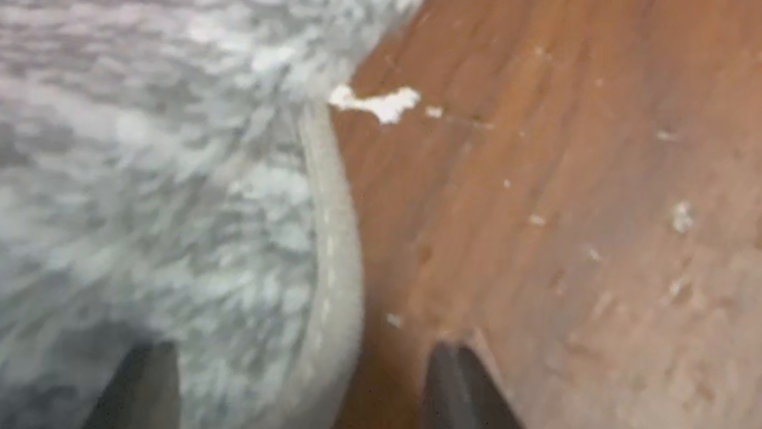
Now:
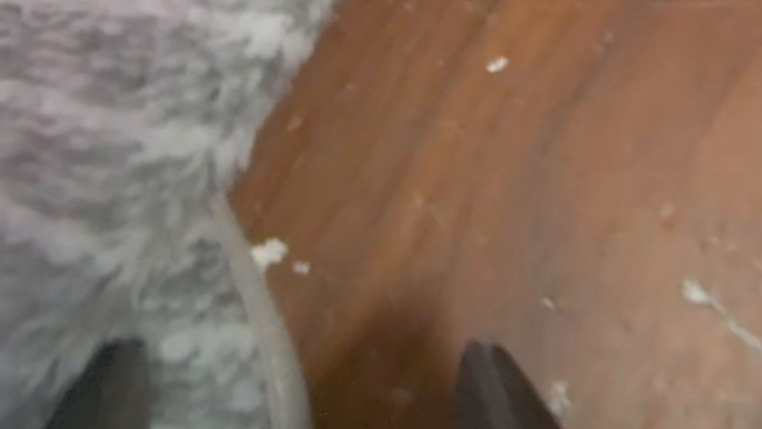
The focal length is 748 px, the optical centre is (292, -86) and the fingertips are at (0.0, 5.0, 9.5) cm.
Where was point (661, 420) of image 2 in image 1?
out of view
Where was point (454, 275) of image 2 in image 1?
[577, 114]
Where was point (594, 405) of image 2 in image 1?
[714, 220]
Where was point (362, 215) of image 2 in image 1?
[486, 65]
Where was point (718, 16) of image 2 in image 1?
out of view
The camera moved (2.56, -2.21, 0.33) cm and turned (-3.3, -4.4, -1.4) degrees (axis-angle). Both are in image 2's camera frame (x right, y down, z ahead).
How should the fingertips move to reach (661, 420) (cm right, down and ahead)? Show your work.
Match in image 1: out of view, so can't triangulate
Estimated depth: about 9.9 cm
Right of the camera: about 4.9 cm
Down from the camera: about 6.2 cm
From the fingertips = (right, down, depth) - fingertips = (4.9, 6.2, 9.9) - (0.0, 5.0, 9.5) = (4.9, 1.2, 0.4) cm
Between the fingers? maybe
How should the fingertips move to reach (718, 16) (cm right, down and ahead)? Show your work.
Match in image 1: out of view, so can't triangulate
Estimated depth: about 11.4 cm
Right of the camera: about 6.5 cm
Down from the camera: about 1.4 cm
From the fingertips = (right, down, depth) - fingertips = (6.5, 1.4, 11.4) - (0.0, 5.0, 9.5) = (6.5, -3.6, 1.9) cm
Between the fingers? no
